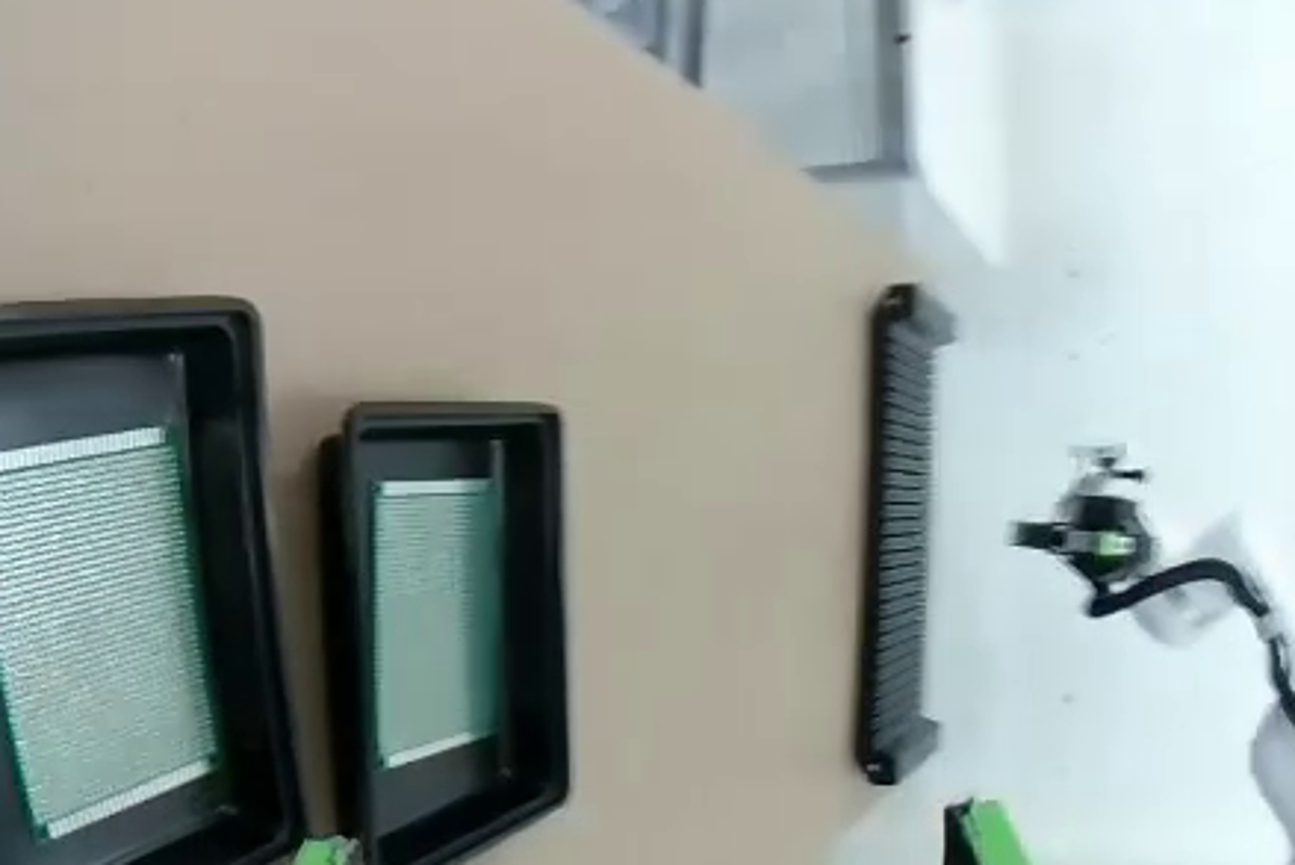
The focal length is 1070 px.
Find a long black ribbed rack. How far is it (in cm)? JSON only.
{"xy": [898, 535], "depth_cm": 103.5}
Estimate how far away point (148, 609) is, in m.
0.317
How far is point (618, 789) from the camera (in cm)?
59.9
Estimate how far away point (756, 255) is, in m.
0.744
